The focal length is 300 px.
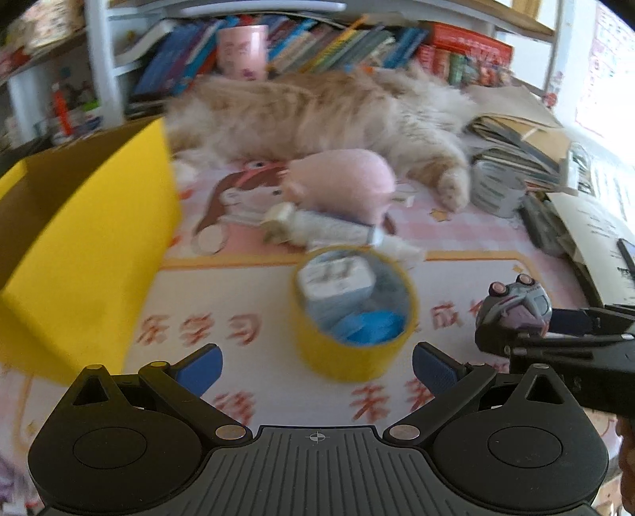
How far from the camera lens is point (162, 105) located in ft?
1.578

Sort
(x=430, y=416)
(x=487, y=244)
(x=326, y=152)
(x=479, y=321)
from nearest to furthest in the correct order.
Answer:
(x=430, y=416) < (x=479, y=321) < (x=326, y=152) < (x=487, y=244)

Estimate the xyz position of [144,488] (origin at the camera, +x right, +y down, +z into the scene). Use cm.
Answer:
(-3.3, 4.0, 3.7)

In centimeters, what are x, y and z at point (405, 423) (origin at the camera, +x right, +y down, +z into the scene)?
(2.1, 3.6, 6.3)

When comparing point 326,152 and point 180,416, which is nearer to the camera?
point 180,416

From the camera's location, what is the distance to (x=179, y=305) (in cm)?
22.0

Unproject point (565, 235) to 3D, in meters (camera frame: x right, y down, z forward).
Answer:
(0.318, -0.049, 0.282)

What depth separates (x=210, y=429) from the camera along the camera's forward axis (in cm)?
6.0

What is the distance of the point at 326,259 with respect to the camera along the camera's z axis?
0.208 metres

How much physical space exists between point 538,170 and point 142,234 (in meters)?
0.537

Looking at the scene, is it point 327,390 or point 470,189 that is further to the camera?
point 470,189

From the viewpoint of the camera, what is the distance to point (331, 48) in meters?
0.457

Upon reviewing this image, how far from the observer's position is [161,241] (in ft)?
0.816

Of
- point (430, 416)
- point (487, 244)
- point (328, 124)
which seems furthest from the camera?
point (328, 124)

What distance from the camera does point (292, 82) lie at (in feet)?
1.169

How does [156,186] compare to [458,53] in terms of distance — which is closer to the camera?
[156,186]

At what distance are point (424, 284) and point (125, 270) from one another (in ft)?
0.798

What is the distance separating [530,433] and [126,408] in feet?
0.332

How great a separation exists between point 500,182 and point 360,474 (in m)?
0.397

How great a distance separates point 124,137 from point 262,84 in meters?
0.206

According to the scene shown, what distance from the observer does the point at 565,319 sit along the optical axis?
153 millimetres

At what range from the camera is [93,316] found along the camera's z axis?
14.6 cm

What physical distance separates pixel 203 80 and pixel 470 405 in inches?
19.27
